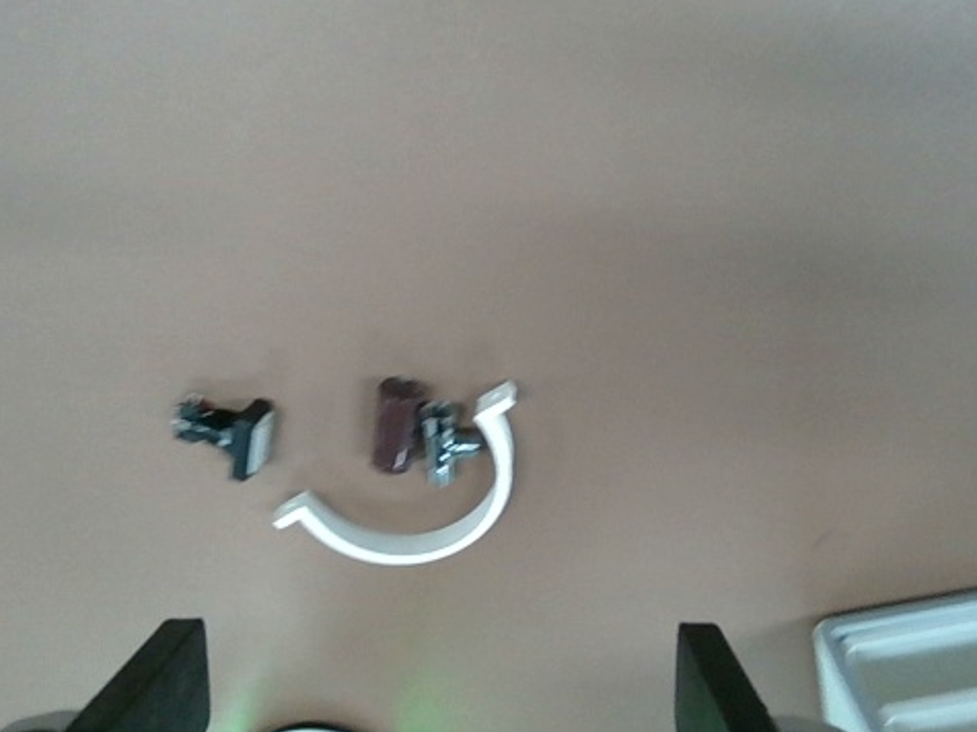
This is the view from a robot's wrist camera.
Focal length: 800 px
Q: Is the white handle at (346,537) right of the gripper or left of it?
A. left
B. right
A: A
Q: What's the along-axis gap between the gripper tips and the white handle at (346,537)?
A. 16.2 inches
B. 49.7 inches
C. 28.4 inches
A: A
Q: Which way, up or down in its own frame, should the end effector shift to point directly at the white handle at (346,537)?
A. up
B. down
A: B
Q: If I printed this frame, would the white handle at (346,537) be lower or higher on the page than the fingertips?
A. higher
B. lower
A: A
